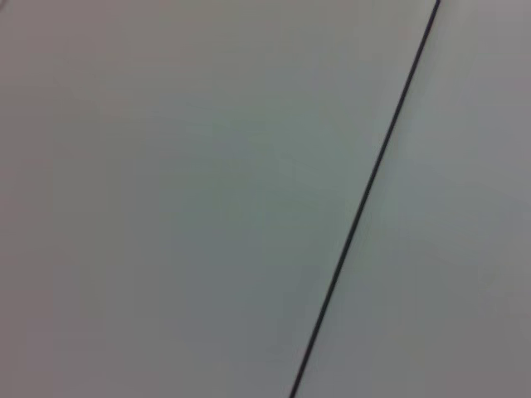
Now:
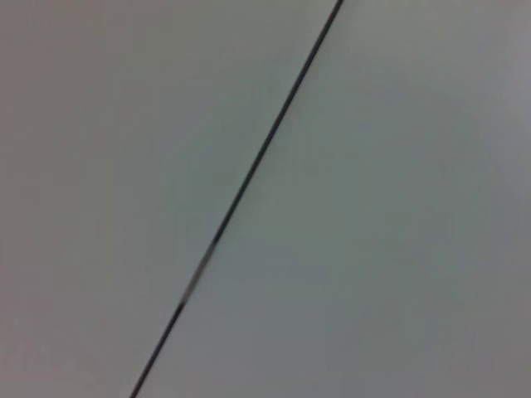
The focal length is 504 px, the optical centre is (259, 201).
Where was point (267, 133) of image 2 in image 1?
[313, 316]
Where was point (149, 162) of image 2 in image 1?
[208, 356]
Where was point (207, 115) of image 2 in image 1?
[257, 306]
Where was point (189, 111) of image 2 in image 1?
[240, 304]
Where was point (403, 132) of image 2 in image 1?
[444, 301]
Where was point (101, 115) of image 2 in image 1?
[163, 318]
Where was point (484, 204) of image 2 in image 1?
out of view
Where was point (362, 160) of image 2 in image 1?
[408, 333]
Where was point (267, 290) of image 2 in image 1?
out of view
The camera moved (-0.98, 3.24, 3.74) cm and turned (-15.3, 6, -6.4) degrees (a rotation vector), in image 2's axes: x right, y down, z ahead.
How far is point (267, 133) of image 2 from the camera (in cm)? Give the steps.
Match in image 1: (313, 316)
Lens distortion: small
With the camera's turn undone = (313, 316) rotated by (15.3, -6, 6.4) degrees = (254, 182)
Shift in y = 182 - 133 = 49 px
Pixels from centre = 182 - 201 = -19 px
Depth = (focal length · move down - pixels from centre · move ahead) / shift = (504 · 3.24 - (-19) · 3.74) / 49 = (1632.96 - (-71.06)) / 49 = 1704.02 / 49 = 34.8 cm
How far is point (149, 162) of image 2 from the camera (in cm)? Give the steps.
Match in image 1: (208, 356)
Lens distortion: small
With the camera's turn undone = (208, 356) rotated by (15.3, -6, 6.4) degrees = (148, 209)
Shift in y = 209 - 162 = 47 px
Pixels from centre = 209 - 201 = 8 px
Depth = (focal length · move down - pixels from centre · move ahead) / shift = (504 · 3.24 - 8 · 3.74) / 47 = (1632.96 - 29.92) / 47 = 1603.04 / 47 = 34.1 cm
